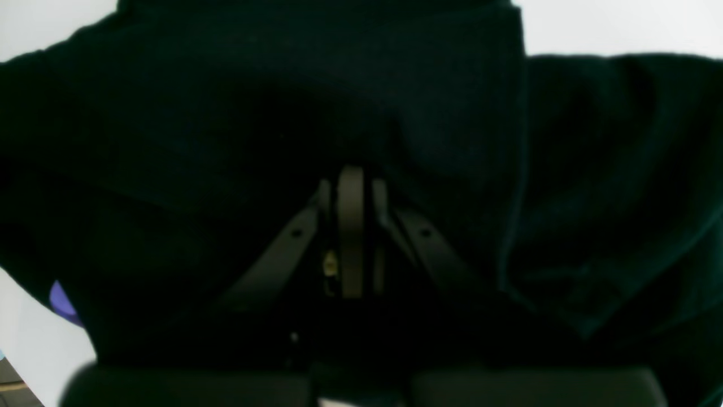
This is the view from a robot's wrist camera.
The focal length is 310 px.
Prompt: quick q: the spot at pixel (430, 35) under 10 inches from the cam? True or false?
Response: True.

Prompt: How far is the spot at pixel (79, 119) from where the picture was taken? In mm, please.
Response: 122 millimetres.

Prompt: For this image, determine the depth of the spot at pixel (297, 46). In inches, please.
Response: 4.5 inches.

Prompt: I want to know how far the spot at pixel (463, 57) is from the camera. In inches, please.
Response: 4.3 inches.

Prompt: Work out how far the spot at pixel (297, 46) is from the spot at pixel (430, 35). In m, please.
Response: 0.048 metres.

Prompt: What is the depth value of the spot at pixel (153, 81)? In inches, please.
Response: 4.6 inches.

